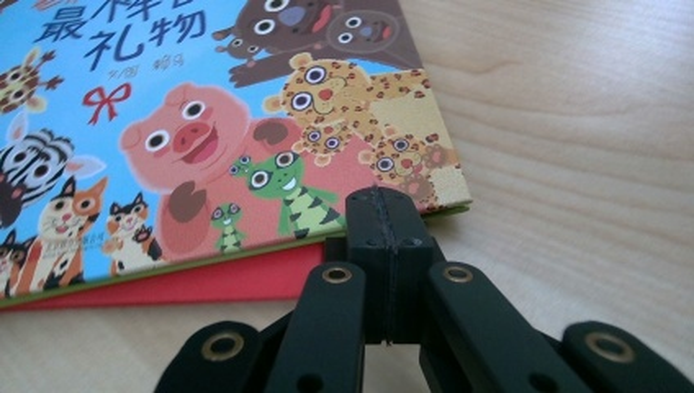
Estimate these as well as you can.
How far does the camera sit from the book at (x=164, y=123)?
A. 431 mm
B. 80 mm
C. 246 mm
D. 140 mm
D

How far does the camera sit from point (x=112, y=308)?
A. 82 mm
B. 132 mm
B

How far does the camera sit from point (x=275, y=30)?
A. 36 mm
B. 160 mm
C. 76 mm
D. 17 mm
B

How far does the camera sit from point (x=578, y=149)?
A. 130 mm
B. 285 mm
A

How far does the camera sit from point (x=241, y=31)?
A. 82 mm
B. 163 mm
B

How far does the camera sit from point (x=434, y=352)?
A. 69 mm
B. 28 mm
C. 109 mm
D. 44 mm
A

